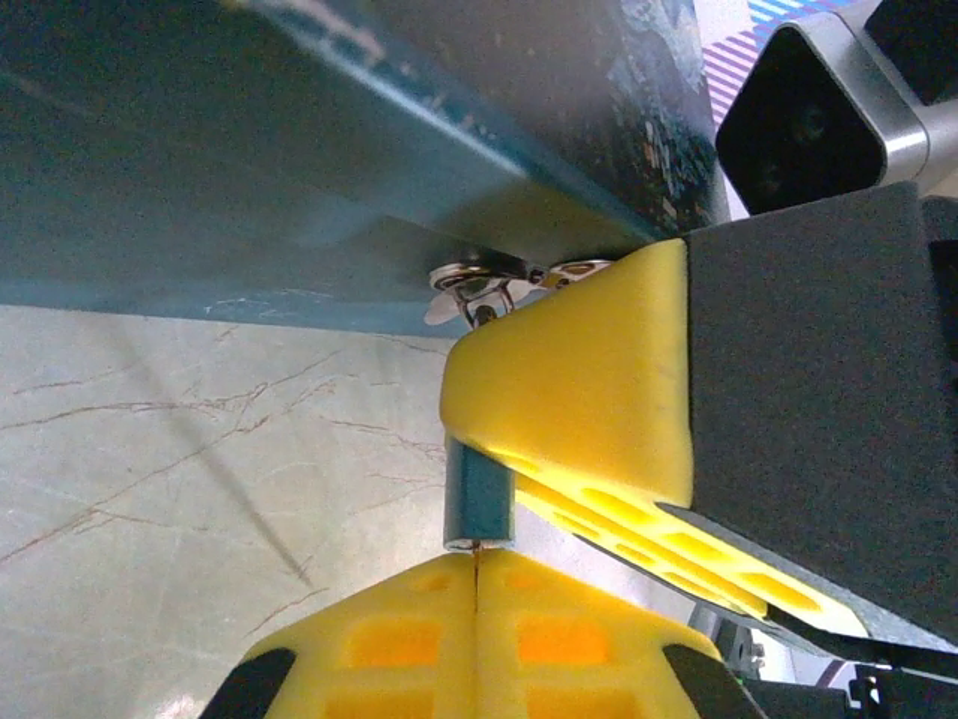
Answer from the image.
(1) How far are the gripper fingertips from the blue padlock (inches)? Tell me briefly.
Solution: Something like 0.5 in.
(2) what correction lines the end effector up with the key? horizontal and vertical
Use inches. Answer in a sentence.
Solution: Go 0.0 in to the right and 1.5 in up.
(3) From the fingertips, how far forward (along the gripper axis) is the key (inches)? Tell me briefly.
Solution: Approx. 1.2 in.
